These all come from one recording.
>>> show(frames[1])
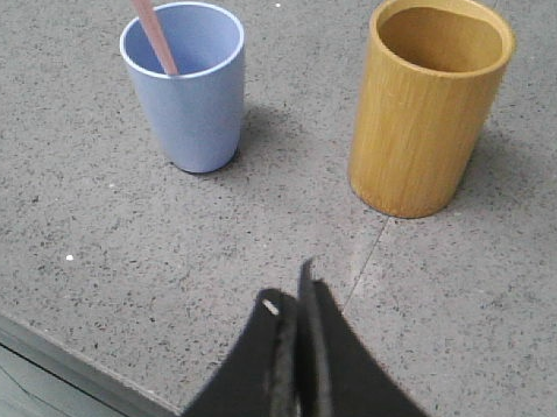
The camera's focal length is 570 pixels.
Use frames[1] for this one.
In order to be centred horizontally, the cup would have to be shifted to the right.
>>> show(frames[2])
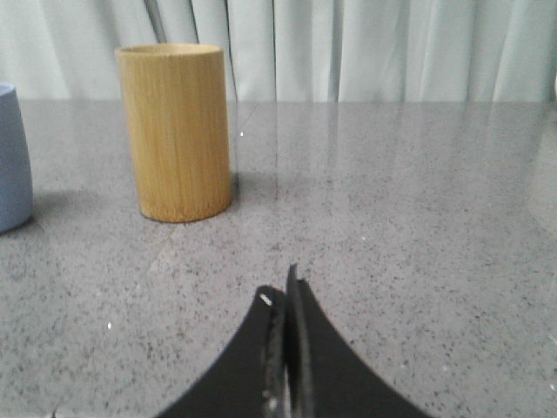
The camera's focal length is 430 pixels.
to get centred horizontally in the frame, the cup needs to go right.
